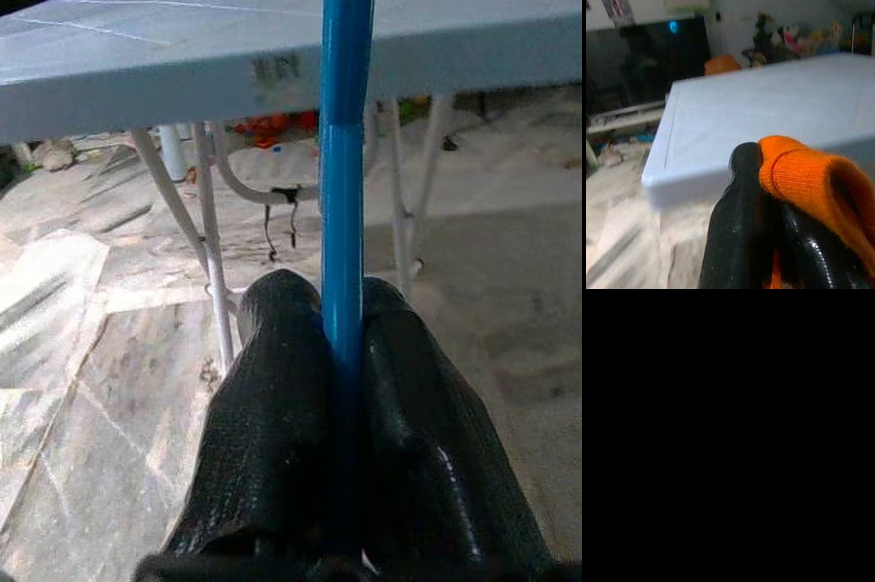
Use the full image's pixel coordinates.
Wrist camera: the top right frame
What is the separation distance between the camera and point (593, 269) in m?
1.13

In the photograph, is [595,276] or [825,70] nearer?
[825,70]

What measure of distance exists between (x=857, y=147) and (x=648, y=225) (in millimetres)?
1225

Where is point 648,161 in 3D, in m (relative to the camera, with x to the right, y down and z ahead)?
(-0.124, 0.026, 0.381)

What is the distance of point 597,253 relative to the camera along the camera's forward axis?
47.68 inches

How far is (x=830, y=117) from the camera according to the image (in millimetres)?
416

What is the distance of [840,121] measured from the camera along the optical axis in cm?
39.5

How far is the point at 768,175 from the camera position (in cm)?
6.3

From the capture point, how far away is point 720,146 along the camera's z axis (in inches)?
15.49

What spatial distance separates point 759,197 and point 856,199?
0.02 meters

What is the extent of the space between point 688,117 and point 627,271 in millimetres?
867

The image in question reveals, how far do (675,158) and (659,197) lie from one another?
63mm

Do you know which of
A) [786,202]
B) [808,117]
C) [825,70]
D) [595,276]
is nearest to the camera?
[786,202]

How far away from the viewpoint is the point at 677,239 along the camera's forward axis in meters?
1.18

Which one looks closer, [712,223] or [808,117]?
[712,223]

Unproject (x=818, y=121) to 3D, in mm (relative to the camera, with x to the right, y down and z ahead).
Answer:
(153, -39, 411)

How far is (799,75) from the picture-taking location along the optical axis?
75.6cm
